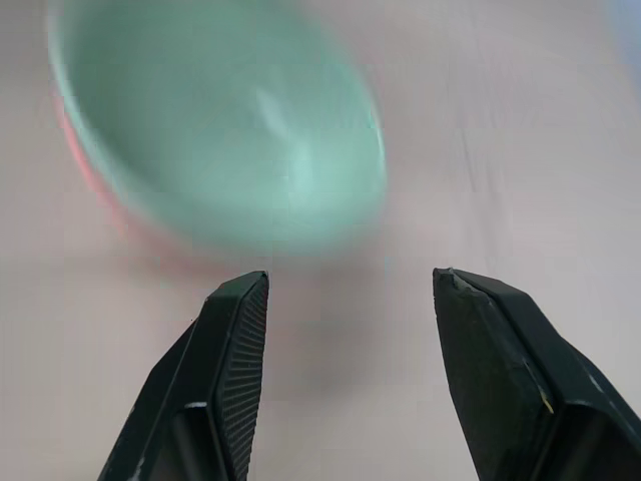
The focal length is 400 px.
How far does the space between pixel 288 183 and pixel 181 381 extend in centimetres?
16.8

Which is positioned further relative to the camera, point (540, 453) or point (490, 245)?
point (490, 245)

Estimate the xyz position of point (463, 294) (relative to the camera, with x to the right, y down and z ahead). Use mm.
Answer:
(30, 11, 81)

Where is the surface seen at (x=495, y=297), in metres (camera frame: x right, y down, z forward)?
(0.034, 0.011, 0.074)

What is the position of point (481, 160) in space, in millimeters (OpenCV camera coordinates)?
(142, -68, 337)

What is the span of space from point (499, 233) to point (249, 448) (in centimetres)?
30.0

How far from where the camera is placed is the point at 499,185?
13.38 inches

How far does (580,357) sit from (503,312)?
13 millimetres

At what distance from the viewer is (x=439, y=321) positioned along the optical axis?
0.321 ft

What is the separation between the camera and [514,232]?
0.332 m

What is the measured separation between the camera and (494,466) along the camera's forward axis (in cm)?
6.8

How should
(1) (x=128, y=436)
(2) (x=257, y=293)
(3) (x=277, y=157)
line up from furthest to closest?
(3) (x=277, y=157)
(2) (x=257, y=293)
(1) (x=128, y=436)

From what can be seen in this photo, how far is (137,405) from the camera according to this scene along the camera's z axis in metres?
0.060

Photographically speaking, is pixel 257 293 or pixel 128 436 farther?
pixel 257 293

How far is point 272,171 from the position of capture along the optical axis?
0.219 m

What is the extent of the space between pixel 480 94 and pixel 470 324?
348 mm

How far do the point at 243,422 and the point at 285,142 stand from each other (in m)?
0.180

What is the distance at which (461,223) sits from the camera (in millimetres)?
301

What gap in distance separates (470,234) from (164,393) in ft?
0.925

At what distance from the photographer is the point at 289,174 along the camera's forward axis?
0.223 metres

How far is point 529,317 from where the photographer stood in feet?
0.227

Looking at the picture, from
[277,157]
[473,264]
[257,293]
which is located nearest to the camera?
[257,293]
